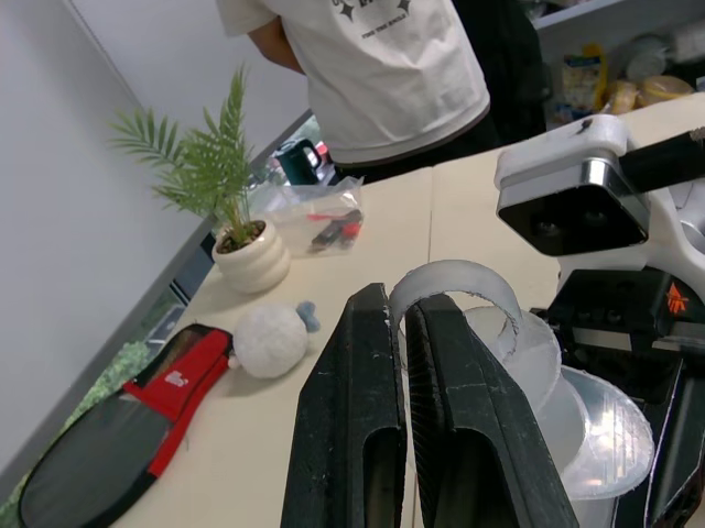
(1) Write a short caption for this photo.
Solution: A black gripper holds a translucent curved piece over a pale table while a person in a white T-shirt stands nearby.
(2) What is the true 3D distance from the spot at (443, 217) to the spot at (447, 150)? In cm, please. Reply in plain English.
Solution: The direct distance between the spot at (443, 217) and the spot at (447, 150) works out to 35.3 centimetres.
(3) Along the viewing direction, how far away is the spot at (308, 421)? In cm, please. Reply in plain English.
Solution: The spot at (308, 421) is at a depth of 6.4 centimetres.
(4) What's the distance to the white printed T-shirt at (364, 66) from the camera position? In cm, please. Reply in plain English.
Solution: The range from the camera to the white printed T-shirt at (364, 66) is 82.5 centimetres.
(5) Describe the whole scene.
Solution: The view is tilted and looks past a black gripper holding a translucent curved piece above a pale tabletop. On the table are a potted green plant, a fluffy white object, a red and black case and a clear bag of items, with white and black equipment on the right. A person in a white printed T-shirt stands behind the table, near shelves holding assorted packages.
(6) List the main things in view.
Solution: Black gripper, translucent plastic pieces, potted plant, red and black racket case, fluffy white ball, clear plastic bag, dark mug, person, white and black robotic equipment
